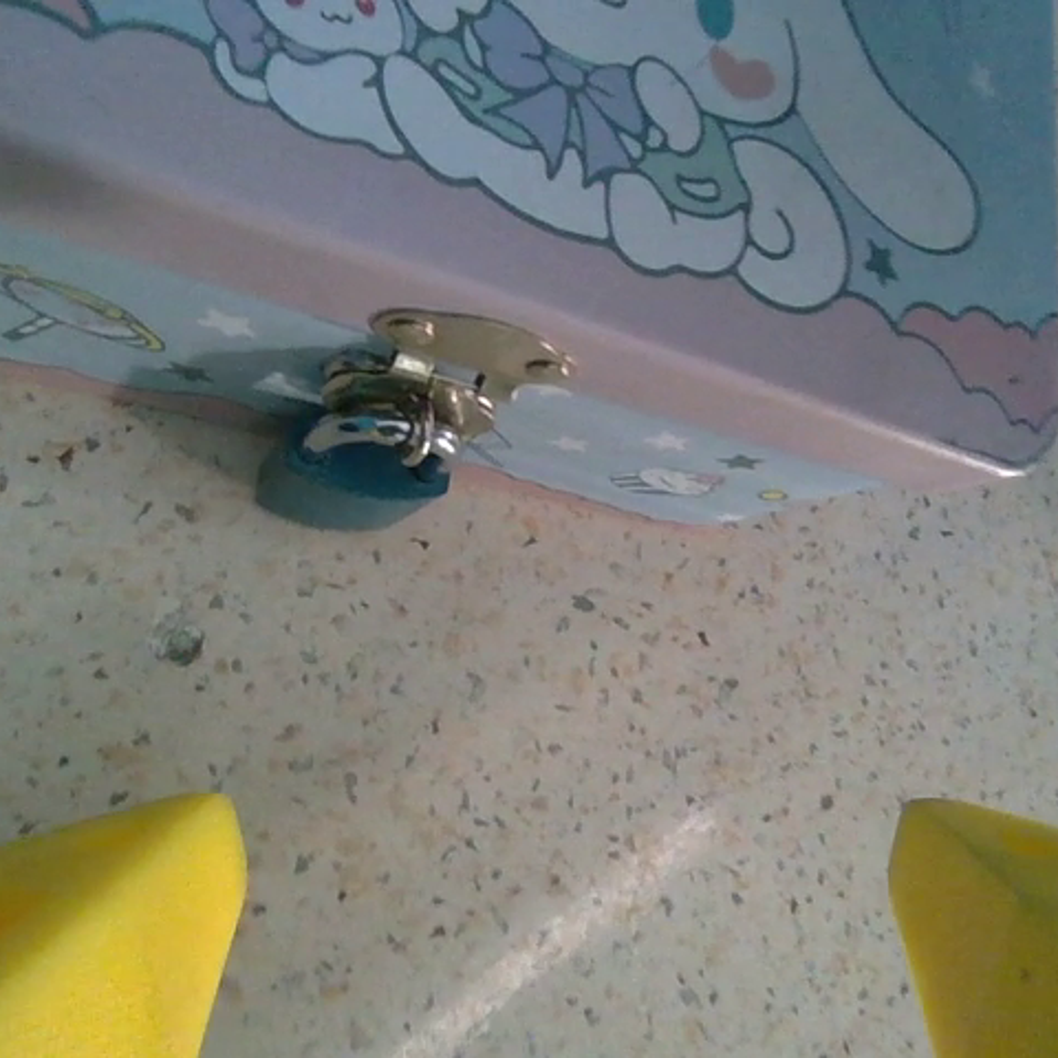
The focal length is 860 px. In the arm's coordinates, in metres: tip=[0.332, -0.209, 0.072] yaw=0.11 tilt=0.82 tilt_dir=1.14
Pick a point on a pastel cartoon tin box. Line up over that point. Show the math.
Pastel cartoon tin box: pixel (730, 133)
Going straight down, the gripper lands at: (395, 793)
Gap right in the picture ≈ 0.013 m
Gap up in the picture ≈ 0.080 m
Picture right, in the arm's axes = (cos(yaw), sin(yaw)) = (cos(0.11), sin(0.11)) = (0.994, 0.110)
Picture up, in the arm's axes = (-sin(yaw), cos(yaw)) = (-0.110, 0.994)
Move = gap right × picture right + gap up × picture up = 0.013 × (0.994, 0.110) + 0.080 × (-0.110, 0.994) = (0.004, 0.081) m
Target = tip + move = (0.332, -0.209) + (0.004, 0.081) = (0.336, -0.128) m
Length of the move = √(0.004² + 0.081²) = 0.081 m
Lined up before moving (within 0.02 m)? 0.081 ≥ 0.02, so no
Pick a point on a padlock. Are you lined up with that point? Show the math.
Padlock: pixel (360, 459)
Going straight down, the gripper lands at: (395, 793)
Gap right in the picture ≈ -0.017 m
Gap up in the picture ≈ 0.048 m
Picture right, in the arm's axes = (cos(yaw), sin(yaw)) = (cos(0.11), sin(0.11)) = (0.994, 0.110)
Picture up, in the arm's axes = (-sin(yaw), cos(yaw)) = (-0.110, 0.994)
Move = gap right × picture right + gap up × picture up = -0.017 × (0.994, 0.110) + 0.048 × (-0.110, 0.994) = (-0.022, 0.046) m
Target = tip + move = (0.332, -0.209) + (-0.022, 0.046) = (0.310, -0.163) m
Length of the move = √((-0.022)² + 0.046²) = 0.051 m
Lined up (within 0.02 m)? 0.051 ≥ 0.02, so no
